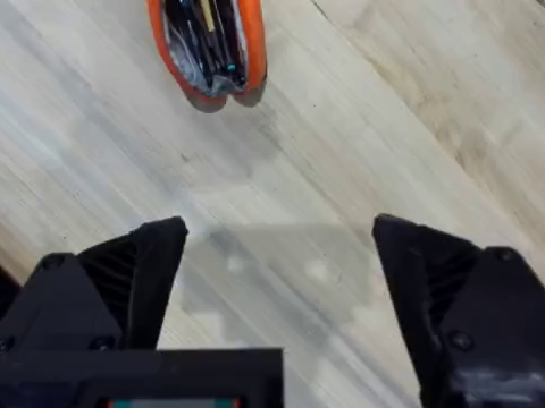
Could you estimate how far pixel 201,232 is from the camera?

42.0 cm

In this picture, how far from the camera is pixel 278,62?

42.7 cm

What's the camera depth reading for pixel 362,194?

43.8 cm

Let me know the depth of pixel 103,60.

40.8 cm

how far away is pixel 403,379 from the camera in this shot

44.6 cm

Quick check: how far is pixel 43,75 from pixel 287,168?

25.4 cm

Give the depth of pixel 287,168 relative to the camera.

42.9 cm

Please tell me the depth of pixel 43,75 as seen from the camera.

40.2 cm

